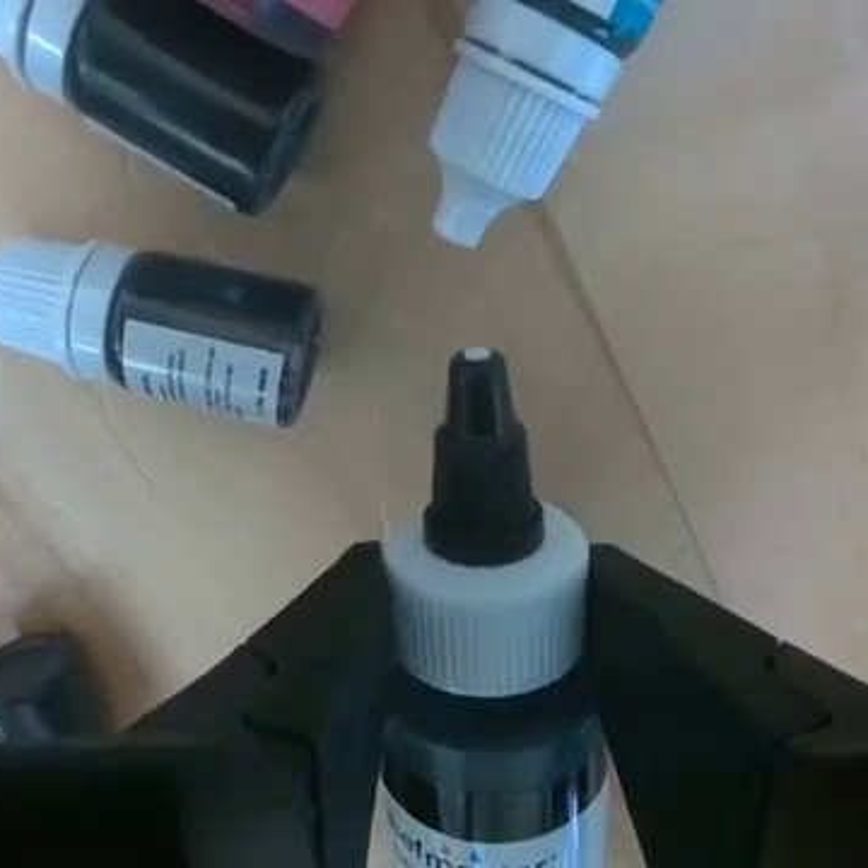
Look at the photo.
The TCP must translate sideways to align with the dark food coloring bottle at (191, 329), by 3.7 cm left.
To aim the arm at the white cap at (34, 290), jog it 5.6 cm left and 3.9 cm up.
